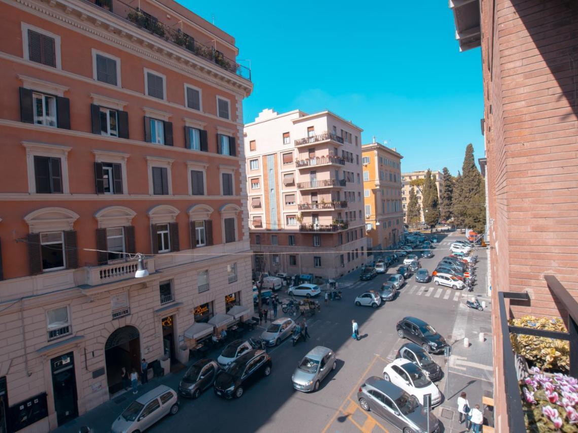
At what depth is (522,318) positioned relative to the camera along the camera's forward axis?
432 cm

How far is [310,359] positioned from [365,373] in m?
3.10

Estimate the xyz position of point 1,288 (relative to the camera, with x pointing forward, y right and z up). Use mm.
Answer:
(12262, -11246, -2825)

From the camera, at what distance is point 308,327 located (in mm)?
23140

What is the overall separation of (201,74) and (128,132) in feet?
23.3

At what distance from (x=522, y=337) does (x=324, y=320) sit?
832 inches

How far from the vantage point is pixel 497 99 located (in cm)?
528

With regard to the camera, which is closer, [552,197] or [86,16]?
[552,197]

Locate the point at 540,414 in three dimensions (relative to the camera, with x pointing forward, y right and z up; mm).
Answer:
(3050, 2495, -1973)

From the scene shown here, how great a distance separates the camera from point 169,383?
54.2ft

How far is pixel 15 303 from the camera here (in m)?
12.5

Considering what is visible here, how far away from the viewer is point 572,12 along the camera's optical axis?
12.9ft

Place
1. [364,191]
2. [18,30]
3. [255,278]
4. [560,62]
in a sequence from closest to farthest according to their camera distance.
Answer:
[560,62] < [18,30] < [255,278] < [364,191]

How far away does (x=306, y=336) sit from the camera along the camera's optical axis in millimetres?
20847

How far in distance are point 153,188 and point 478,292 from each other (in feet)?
97.0

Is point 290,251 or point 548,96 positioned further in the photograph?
point 290,251

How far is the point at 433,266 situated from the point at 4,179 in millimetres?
43486

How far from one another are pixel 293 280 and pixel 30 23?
3037cm

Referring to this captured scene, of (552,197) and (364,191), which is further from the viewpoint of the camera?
(364,191)

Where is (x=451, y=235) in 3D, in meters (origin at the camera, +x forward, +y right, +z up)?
(72.75, 38.33, -4.44)

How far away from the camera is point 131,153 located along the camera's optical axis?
672 inches

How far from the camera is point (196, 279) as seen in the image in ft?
65.4

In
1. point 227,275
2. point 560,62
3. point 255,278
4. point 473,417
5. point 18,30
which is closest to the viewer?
point 560,62
